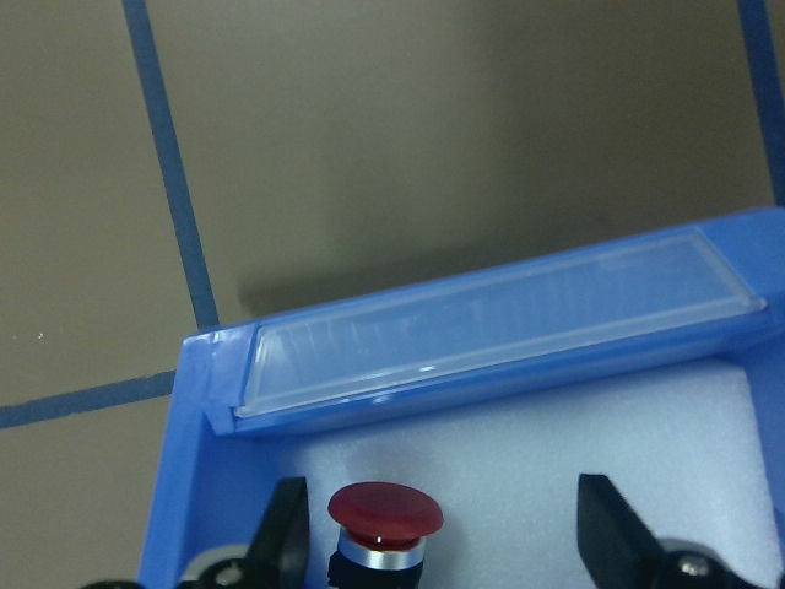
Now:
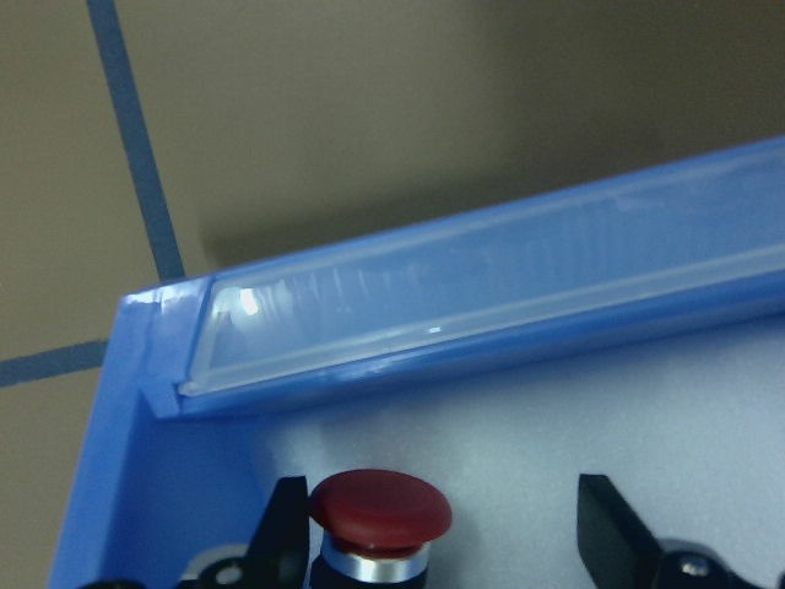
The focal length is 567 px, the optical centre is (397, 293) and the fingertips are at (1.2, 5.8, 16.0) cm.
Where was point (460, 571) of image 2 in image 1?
[451, 569]
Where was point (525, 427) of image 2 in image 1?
[504, 448]
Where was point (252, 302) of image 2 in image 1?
[289, 344]
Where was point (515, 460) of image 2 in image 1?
[496, 475]
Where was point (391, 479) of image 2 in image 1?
[395, 489]
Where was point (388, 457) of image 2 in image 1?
[392, 472]
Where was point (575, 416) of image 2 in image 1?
[543, 439]
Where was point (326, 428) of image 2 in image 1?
[342, 448]
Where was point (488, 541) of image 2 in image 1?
[474, 543]
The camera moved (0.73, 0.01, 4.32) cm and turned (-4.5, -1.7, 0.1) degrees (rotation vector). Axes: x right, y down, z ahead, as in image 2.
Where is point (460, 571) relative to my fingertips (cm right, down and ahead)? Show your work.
In image 1: (451, 569)
Lens distortion: small
With the camera's turn undone = (451, 569) rotated by (4.5, 1.7, -0.1) degrees = (466, 517)
Parallax in y = 517 - 571 = -54 px
Pixels from centre = 517 - 293 = 224 px
Depth = (focal length * move down - pixels from centre * move ahead) / parallax = (567 * 0.01 - 224 * 4.32) / (-54) = (5.67 - 967.68) / (-54) = -962.01 / (-54) = 17.8 cm
Right of the camera = (x - centre x) * depth / focal length = (460 - 397) * 17.8 / 567 = 2.0 cm
Down from the camera = (y - centre y) * depth / focal length = (571 - 293) * 17.8 / 567 = 8.7 cm
From the fingertips = (right, down, depth) - fingertips = (2.0, 8.7, 17.8) - (1.2, 5.8, 16.0) = (0.8, 2.9, 1.8) cm
Between the fingers? no
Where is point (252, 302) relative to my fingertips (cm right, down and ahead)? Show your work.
In image 1: (289, 344)
Lens distortion: small
With the camera's turn undone = (289, 344) rotated by (4.5, 1.7, -0.1) degrees = (307, 299)
Parallax in x = 307 - 252 = 55 px
Pixels from centre = 307 - 397 = -90 px
Depth = (focal length * move right - pixels from centre * move ahead) / parallax = (567 * 0.73 - (-90) * 4.32) / 55 = (413.91 - (-388.8)) / 55 = 802.71 / 55 = 14.6 cm
Right of the camera = (x - centre x) * depth / focal length = (252 - 397) * 14.6 / 567 = -3.7 cm
Down from the camera = (y - centre y) * depth / focal length = (302 - 293) * 14.6 / 567 = 0.2 cm
From the fingertips = (right, down, depth) - fingertips = (-3.7, 0.2, 14.6) - (1.2, 5.8, 16.0) = (-4.9, -5.6, -1.4) cm
Between the fingers? no
